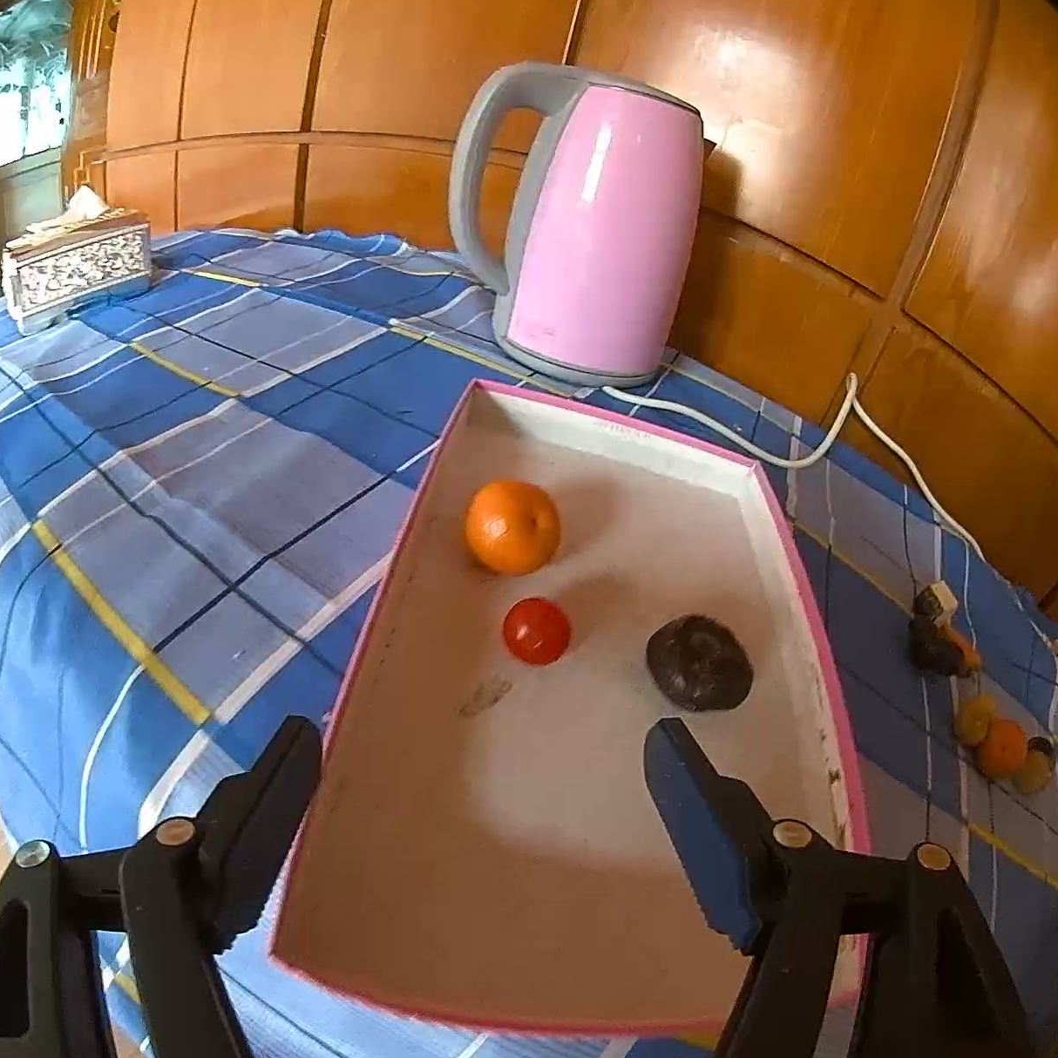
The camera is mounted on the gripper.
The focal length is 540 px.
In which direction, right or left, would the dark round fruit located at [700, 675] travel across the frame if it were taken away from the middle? Right.
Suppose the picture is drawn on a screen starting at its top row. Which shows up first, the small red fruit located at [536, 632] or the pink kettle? The pink kettle.
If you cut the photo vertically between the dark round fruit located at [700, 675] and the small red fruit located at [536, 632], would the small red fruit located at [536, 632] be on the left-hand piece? Yes.
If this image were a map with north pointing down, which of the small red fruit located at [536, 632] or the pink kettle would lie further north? The small red fruit.
